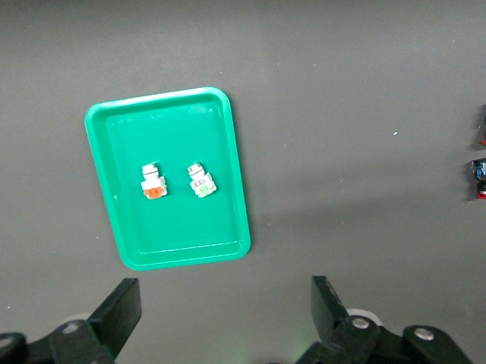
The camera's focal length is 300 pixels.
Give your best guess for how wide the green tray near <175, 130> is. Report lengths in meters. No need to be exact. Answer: approximately 0.26 meters
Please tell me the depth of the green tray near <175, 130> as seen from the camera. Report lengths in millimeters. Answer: approximately 553 millimeters
